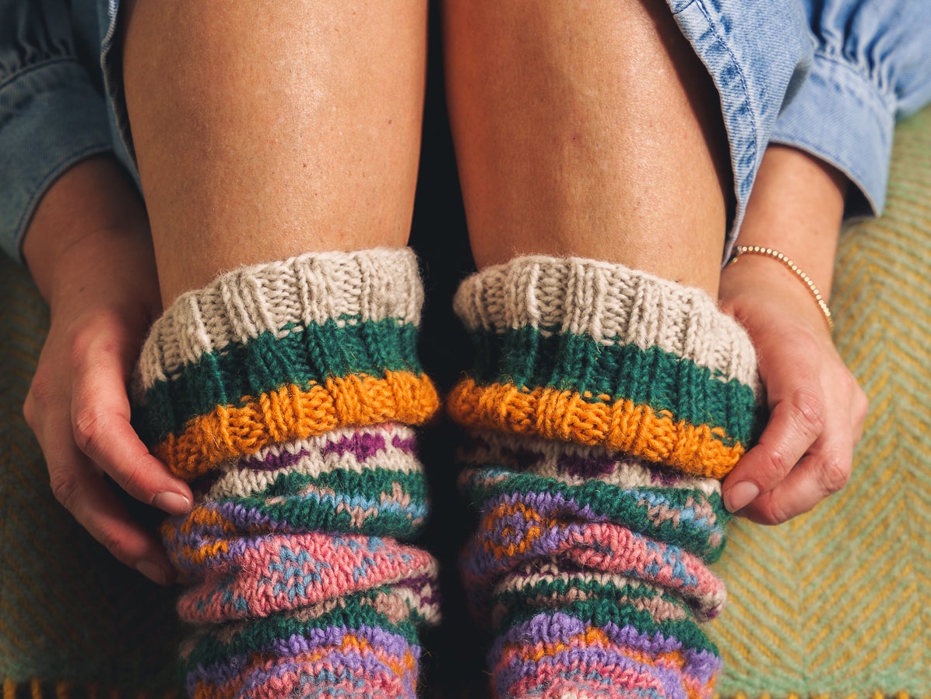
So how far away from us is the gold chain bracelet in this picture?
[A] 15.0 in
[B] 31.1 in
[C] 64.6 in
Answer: [B]
